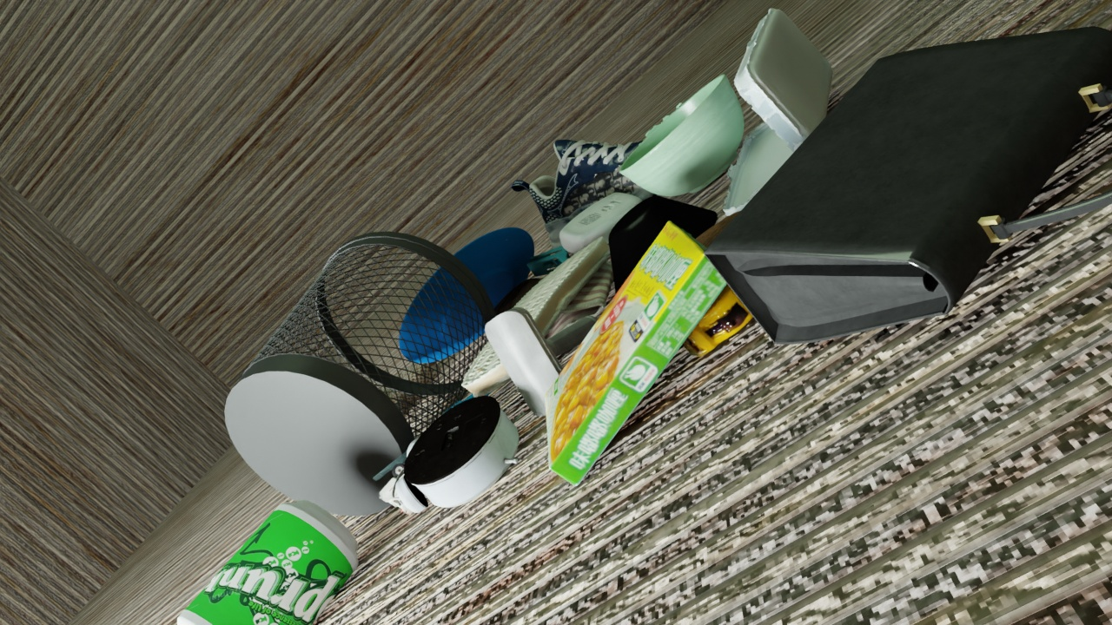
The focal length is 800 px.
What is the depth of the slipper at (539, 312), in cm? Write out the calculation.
Edge pixels: (465, 388), (607, 246)
Actual size across the line of sight: about 20.0 cm
Apparent size = sqrt((607 - 465)^2 + (388 - 246)^2) = 201 px
Depth = focal length * actual size / apparent size = 800 * 20.0 / 201 = 79.6 cm
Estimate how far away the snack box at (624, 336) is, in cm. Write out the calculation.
Edge pixels: (702, 248), (549, 454)
Actual size across the line of sight: about 17.6 cm
Apparent size = sqrt((702 - 549)^2 + (454 - 248)^2) = 257 px
Depth = focal length * actual size / apparent size = 800 * 17.6 / 257 = 54.8 cm
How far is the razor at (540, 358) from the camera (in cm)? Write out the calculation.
Edge pixels: (593, 317), (540, 416)
Actual size across the line of sight: about 9.6 cm
Apparent size = sqrt((593 - 540)^2 + (416 - 317)^2) = 112 px
Depth = focal length * actual size / apparent size = 800 * 9.6 / 112 = 68.6 cm
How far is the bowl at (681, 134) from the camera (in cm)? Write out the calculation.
Edge pixels: (630, 180), (737, 94)
Actual size across the line of sight: about 15.0 cm
Apparent size = sqrt((737 - 630)^2 + (180 - 94)^2) = 137 px
Depth = focal length * actual size / apparent size = 800 * 15.0 / 137 = 87.6 cm
